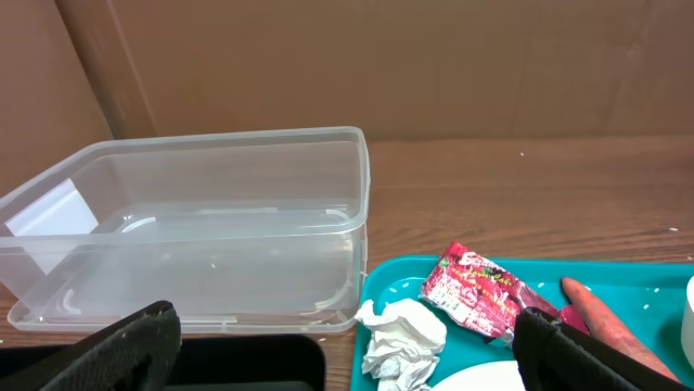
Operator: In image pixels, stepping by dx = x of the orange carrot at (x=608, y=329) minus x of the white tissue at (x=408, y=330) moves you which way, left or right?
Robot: right
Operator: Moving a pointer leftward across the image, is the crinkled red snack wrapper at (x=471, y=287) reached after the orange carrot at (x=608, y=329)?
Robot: yes
